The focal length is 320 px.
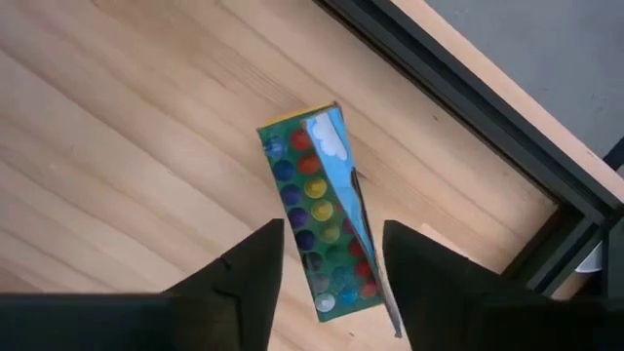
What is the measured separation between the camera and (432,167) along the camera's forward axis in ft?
0.67

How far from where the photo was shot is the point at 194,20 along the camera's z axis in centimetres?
18.2

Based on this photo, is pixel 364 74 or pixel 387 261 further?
pixel 364 74

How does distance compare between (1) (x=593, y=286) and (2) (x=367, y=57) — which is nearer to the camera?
(2) (x=367, y=57)

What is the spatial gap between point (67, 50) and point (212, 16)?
0.09m

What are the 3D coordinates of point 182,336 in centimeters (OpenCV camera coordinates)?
(-1.5, 1.9, 3.8)

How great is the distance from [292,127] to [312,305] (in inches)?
6.15

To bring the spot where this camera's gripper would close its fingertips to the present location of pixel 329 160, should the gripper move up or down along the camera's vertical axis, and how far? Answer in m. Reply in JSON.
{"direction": "up", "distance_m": 0.024}

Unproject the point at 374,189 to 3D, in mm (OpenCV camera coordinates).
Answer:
(43, 7, 204)

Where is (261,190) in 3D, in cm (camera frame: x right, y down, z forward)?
(-3.0, 0.8, 20.0)

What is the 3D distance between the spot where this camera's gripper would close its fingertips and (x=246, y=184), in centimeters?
10.4

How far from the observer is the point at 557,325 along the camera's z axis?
41 millimetres

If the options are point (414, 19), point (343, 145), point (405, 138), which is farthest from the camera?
point (405, 138)

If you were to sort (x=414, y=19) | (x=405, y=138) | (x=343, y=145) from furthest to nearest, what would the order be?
(x=405, y=138) → (x=414, y=19) → (x=343, y=145)

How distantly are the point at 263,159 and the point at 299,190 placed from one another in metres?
0.10

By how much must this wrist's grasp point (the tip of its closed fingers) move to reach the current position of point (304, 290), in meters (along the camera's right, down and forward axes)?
(-0.013, 0.057, 0.104)

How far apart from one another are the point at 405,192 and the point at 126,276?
0.19 metres

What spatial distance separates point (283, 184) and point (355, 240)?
3.0 cm

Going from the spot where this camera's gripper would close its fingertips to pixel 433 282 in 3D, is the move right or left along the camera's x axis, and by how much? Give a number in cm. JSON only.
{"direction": "right", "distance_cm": 1.8}

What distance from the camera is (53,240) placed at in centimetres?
19.8

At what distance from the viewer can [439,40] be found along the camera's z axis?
0.590 ft

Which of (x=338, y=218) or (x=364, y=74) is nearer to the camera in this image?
(x=338, y=218)

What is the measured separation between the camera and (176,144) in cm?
19.3

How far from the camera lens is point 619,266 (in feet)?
0.63

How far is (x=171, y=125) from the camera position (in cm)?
19.0

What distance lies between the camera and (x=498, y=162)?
20.7cm

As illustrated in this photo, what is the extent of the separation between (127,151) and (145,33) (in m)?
0.07
